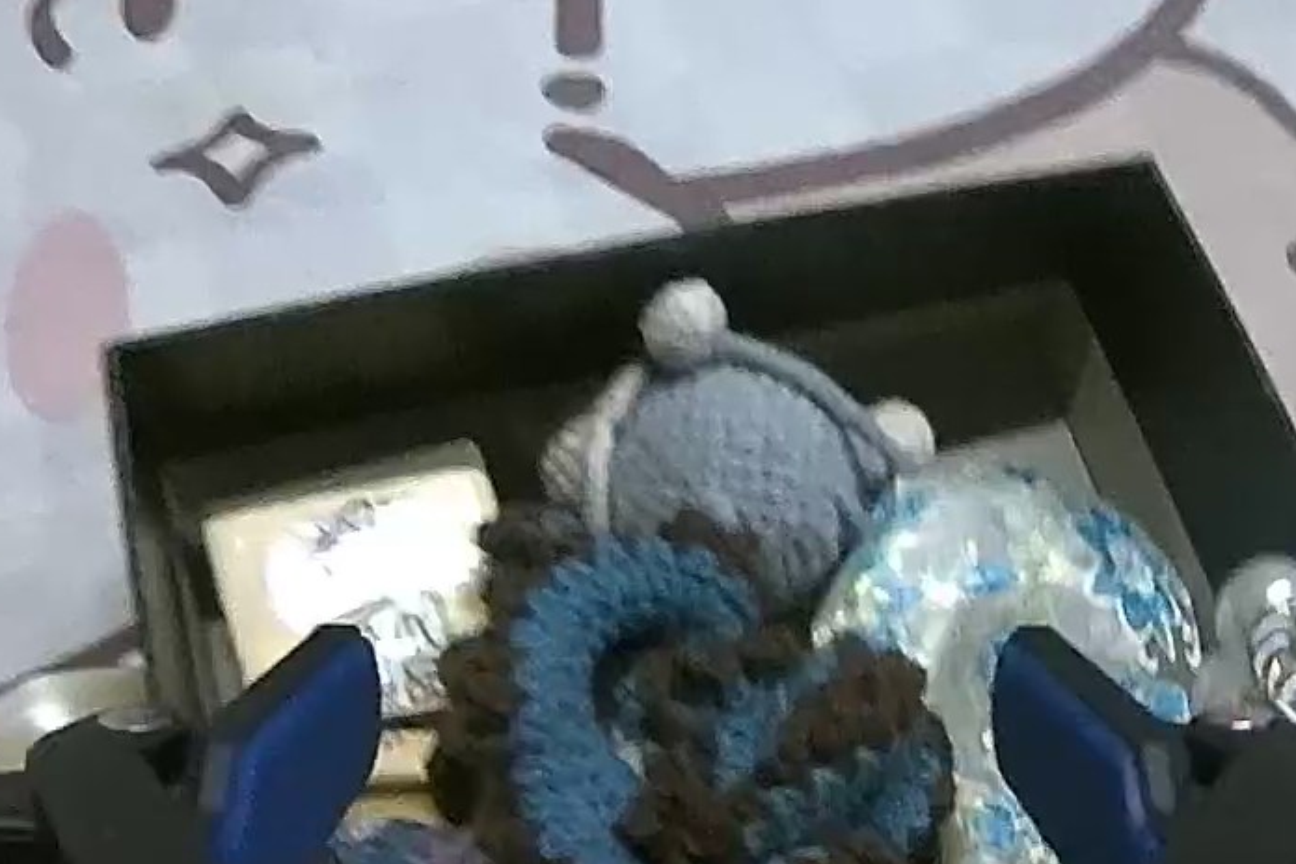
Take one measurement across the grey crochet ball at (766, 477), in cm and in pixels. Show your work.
True size ≈ 5.1 cm
Opposite edges: (610, 382), (859, 534)
Apparent size = sqrt((859 - 610)^2 + (534 - 382)^2) = 292 px
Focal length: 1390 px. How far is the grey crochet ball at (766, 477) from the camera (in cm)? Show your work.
Depth = focal length * true size / apparent size = 1390 * 5.1 / 292 = 24.3 cm
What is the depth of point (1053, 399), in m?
0.300
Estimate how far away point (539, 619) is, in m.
0.185
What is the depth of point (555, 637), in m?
0.184
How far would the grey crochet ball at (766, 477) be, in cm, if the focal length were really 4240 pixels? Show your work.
Depth = focal length * true size / apparent size = 4240 * 5.1 / 292 = 74.1 cm
